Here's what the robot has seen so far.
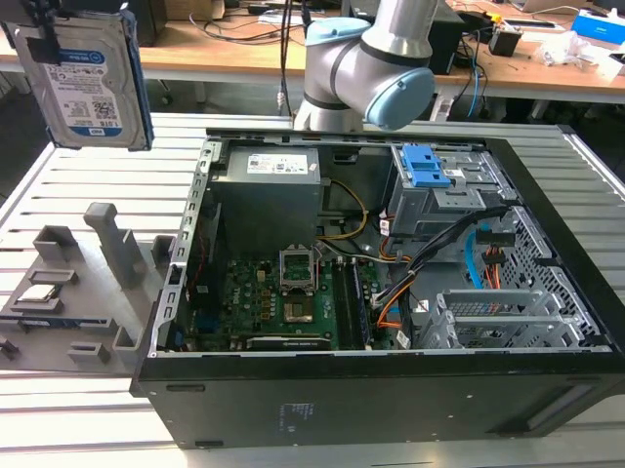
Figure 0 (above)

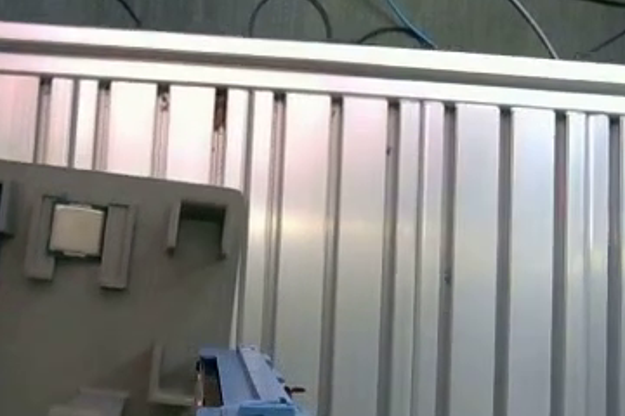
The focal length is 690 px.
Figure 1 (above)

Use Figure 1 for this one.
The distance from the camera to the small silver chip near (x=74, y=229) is 443 mm.
